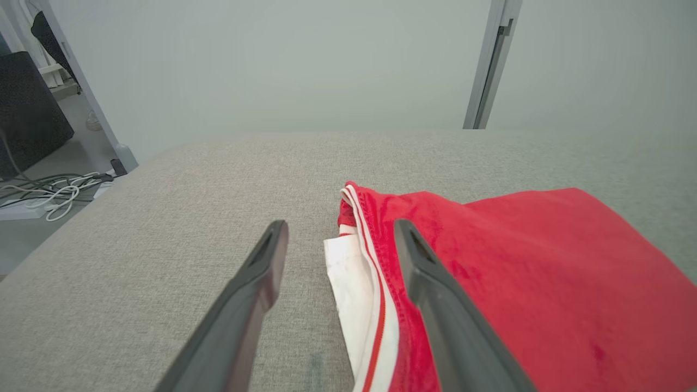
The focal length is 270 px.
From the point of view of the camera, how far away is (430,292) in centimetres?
7.3

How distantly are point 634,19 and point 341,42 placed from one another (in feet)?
2.159

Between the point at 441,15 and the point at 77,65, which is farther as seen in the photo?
the point at 77,65

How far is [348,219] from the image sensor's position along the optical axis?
0.205 meters

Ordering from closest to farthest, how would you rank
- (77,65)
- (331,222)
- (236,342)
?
(236,342) < (331,222) < (77,65)

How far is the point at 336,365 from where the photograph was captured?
15.1cm

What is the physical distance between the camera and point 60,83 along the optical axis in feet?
6.838

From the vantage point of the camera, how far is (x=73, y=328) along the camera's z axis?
0.176 m

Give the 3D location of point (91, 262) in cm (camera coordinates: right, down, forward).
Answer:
(-22.5, 4.9, 22.4)

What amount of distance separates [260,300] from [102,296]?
0.205 meters

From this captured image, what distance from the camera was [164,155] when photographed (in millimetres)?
410

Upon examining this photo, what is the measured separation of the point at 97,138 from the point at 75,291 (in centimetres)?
165.8

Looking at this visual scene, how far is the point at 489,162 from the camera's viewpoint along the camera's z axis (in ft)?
1.033

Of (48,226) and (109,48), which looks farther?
(48,226)

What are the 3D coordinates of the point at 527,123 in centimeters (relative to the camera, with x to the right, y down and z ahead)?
(48.4, -22.3, 70.6)

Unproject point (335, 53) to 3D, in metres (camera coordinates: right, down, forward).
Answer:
(-0.028, -0.350, 0.605)

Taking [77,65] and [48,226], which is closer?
[77,65]

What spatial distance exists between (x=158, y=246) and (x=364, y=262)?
18.6 centimetres

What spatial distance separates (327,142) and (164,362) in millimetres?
311

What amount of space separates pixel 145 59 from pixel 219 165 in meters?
0.502

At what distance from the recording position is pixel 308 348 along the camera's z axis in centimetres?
15.9

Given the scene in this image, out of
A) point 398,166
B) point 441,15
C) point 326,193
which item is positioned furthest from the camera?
point 441,15

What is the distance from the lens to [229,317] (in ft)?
0.213
